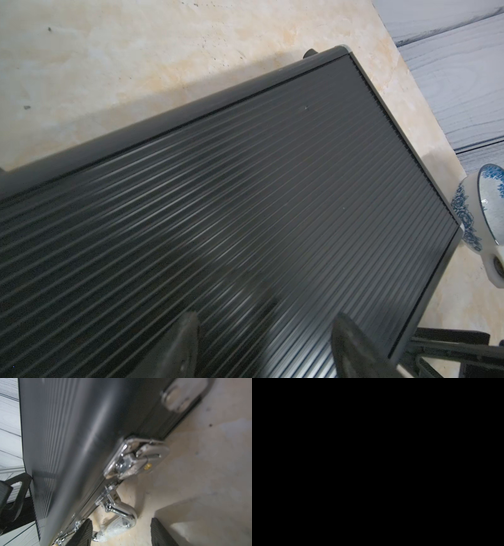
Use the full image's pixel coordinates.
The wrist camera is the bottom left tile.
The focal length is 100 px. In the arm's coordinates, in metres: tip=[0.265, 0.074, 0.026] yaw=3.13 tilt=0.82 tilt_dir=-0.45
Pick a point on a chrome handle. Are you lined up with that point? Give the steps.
Chrome handle: pixel (120, 513)
Going straight down, the gripper lands at: (126, 517)
Error right in the image ~ -0.002 m
Error up in the image ~ 0.007 m
Image right, in the arm's axes = (cos(yaw), sin(yaw)) = (cos(3.13), sin(3.13)) = (-1.000, 0.012)
Image up, in the arm's axes = (-sin(yaw), cos(yaw)) = (-0.012, -1.000)
Move = error right * image right + error up * image up = -0.002 * (-1.000, 0.012) + 0.007 * (-0.012, -1.000) = (0.002, -0.007) m
Target = tip + move = (0.265, 0.074) + (0.002, -0.007) = (0.267, 0.067) m
Distance to move = sqrt(0.002**2 + (-0.007)**2) = 0.007 m
Lined up (within 0.02 m)? 0.007 < 0.02, so yes
